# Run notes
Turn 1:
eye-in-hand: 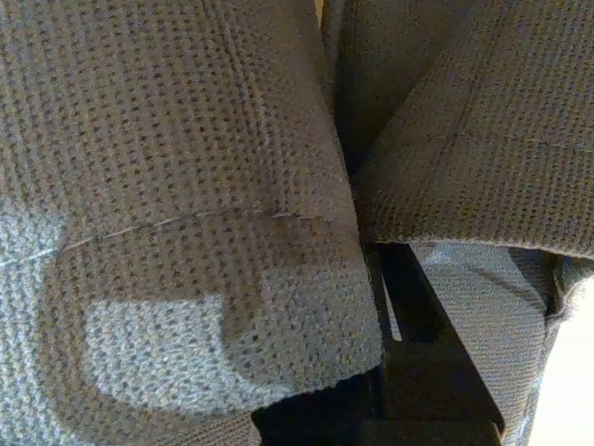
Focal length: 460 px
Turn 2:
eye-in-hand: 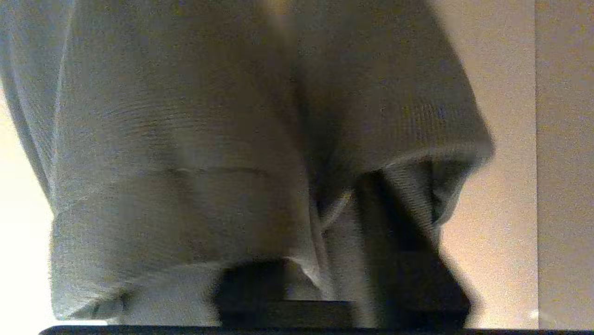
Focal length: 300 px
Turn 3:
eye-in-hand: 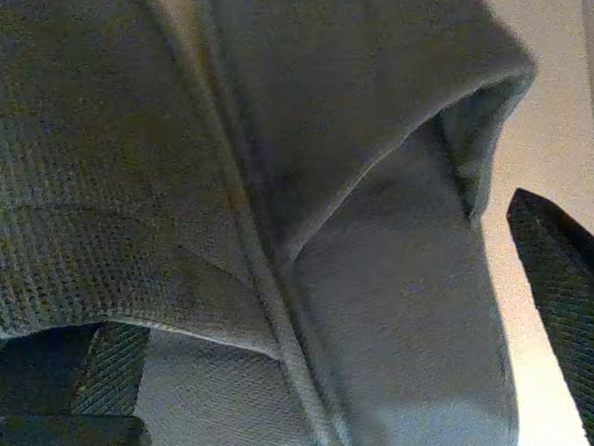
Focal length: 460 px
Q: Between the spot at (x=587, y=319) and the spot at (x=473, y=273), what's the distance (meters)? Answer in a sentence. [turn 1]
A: They're about 0.098 m apart.
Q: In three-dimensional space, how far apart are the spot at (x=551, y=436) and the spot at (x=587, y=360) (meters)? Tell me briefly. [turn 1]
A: About 0.035 m, straight-line.
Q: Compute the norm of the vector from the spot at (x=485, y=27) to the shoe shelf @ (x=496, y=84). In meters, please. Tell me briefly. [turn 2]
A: approx 0.040 m
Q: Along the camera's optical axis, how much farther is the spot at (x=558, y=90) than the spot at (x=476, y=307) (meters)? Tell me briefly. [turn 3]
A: Looks like 0.044 m.
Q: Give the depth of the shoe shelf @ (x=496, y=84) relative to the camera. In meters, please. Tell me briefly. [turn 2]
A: Roughly 0.213 m.
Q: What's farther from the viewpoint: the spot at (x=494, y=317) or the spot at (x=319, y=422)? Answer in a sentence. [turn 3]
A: I'd go with the spot at (x=494, y=317).
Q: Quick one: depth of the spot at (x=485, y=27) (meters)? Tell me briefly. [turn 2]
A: Estimated at 0.205 m.
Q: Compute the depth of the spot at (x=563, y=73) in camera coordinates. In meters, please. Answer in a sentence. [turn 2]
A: Its depth is about 0.214 m.
